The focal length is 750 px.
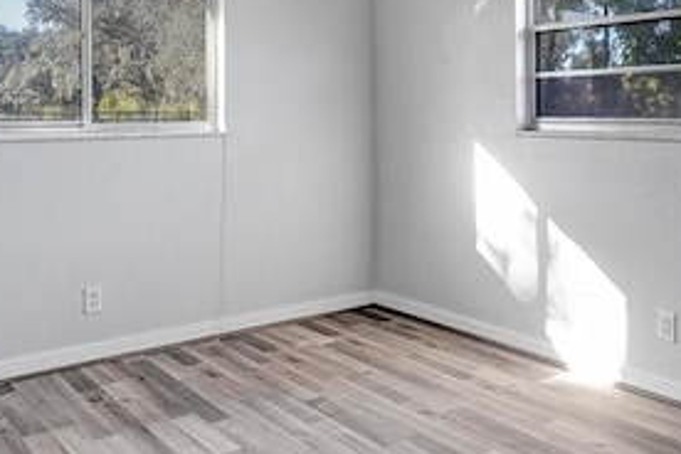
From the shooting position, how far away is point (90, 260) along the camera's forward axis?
142 inches

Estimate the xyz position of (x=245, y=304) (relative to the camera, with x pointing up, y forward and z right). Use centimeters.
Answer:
(-39, 413, -50)

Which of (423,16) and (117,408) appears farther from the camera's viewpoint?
(423,16)

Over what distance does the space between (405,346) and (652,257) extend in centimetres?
130

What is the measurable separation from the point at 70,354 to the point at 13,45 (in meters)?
1.44

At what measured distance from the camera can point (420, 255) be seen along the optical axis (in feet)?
14.1

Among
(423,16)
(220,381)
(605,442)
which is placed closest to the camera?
(605,442)

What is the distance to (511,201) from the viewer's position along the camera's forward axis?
3.68m

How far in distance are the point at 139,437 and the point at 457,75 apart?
2.30 meters

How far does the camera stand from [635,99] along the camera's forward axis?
10.4ft

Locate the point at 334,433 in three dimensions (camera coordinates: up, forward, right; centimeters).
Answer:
(-73, 288, -2)

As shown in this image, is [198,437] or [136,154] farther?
[136,154]

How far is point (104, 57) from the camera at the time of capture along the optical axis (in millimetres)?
3596

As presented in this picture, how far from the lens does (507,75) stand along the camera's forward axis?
3617 millimetres

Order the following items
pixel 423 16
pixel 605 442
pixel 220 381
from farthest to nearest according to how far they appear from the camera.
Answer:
pixel 423 16, pixel 220 381, pixel 605 442

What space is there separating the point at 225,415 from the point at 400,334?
4.20ft

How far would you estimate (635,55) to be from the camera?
3.14 metres

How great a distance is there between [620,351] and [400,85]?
6.14 feet

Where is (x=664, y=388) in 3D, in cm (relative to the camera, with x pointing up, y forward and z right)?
(-63, 312, 131)

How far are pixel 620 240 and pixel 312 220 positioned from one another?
5.84 feet

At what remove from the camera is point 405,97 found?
13.9ft

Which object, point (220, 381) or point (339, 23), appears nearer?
point (220, 381)

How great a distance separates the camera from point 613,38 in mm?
3219
